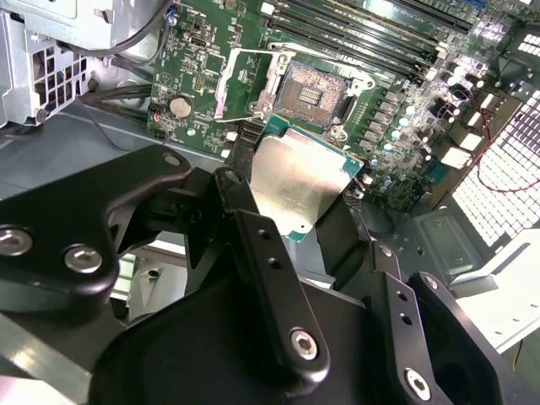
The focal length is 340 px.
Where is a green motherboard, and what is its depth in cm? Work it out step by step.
Location: (377, 76)
Endpoints: (151, 105), (500, 105)
Apparent size = 500 - 151 = 349 px
Physical size ≈ 32.1 cm
Distance from the camera = focal length * physical size / apparent size = 340 * 32.1 / 349 = 31.3 cm
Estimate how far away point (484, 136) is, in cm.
30.4
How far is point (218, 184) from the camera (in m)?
0.106
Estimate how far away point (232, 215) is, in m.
0.092
